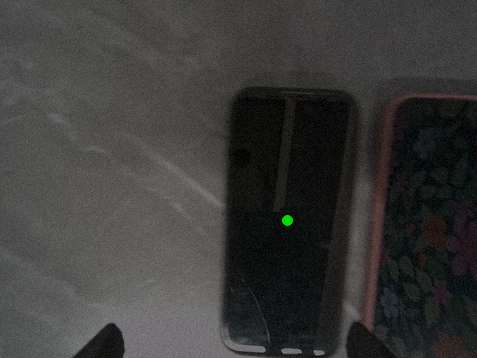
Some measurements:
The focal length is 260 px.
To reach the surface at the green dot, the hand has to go right.
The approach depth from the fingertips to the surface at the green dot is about 2.7 inches.
